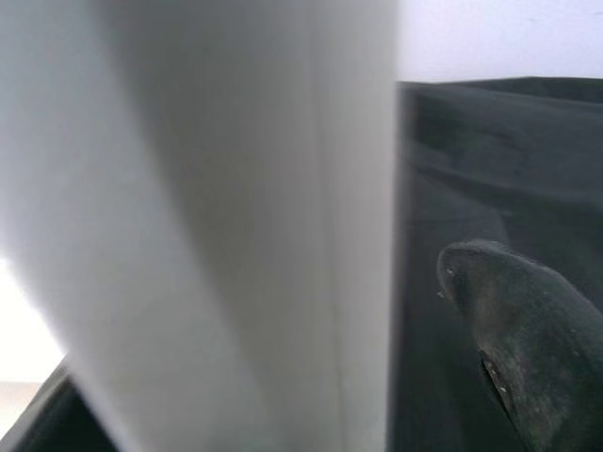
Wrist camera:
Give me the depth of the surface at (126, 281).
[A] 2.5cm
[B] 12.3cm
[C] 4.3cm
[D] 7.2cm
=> B
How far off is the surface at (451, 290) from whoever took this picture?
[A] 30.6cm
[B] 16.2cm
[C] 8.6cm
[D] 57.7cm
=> C
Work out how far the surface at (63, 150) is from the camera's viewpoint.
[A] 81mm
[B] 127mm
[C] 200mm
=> B
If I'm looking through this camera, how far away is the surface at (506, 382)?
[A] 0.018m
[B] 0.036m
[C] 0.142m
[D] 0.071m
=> D
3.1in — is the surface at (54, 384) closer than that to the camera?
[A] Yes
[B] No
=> A
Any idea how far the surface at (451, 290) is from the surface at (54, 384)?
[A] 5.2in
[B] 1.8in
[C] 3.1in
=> C
